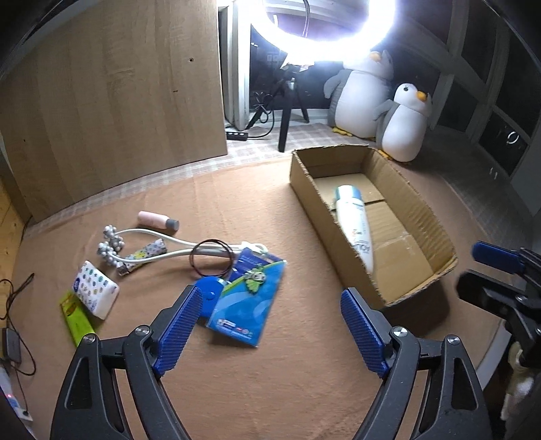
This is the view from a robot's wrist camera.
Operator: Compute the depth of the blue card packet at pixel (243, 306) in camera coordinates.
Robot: 8.5in
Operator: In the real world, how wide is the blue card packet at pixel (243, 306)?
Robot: 2.2in
